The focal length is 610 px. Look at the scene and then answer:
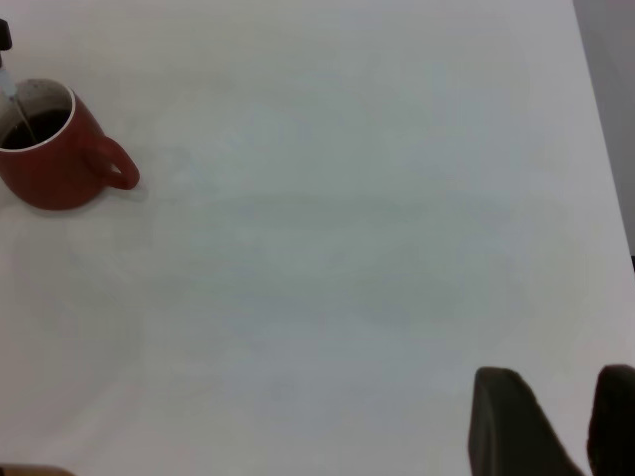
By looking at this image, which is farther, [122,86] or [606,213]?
[122,86]

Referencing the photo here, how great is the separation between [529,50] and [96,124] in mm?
454

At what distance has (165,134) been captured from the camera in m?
0.607

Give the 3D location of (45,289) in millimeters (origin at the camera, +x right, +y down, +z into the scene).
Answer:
(-233, 44, 524)

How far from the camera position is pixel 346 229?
554 millimetres

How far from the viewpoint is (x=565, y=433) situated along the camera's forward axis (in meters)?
0.468

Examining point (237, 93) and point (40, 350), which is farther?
point (237, 93)

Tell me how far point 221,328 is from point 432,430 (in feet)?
0.614

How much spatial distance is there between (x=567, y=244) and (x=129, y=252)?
391mm

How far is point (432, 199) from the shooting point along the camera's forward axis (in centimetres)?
57.2

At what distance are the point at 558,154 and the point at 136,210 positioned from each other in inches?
16.02

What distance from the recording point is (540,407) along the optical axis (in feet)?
1.566

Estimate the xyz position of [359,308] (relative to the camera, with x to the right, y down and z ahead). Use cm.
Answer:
(3.6, 6.0, 51.7)

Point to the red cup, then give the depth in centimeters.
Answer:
(53, 174), 52.1 centimeters

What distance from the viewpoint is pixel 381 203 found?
0.569 meters

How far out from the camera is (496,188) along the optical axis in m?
0.578

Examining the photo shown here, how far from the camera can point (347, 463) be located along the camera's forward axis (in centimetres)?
45.6

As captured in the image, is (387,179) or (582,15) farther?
(582,15)
